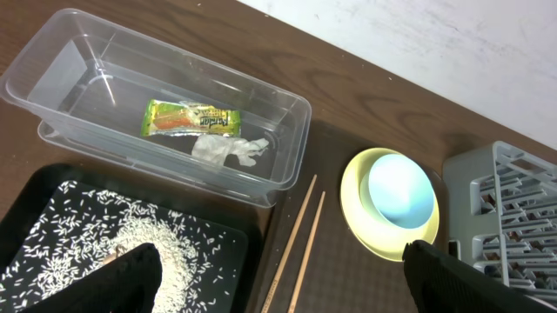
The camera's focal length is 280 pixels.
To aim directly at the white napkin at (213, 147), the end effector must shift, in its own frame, down.
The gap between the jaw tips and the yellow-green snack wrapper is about 35 cm.
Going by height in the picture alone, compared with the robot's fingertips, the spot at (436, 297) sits lower.
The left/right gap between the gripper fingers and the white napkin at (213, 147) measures 9 cm left.
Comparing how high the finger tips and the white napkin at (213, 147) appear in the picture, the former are lower.
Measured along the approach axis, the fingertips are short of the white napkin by 28 cm.
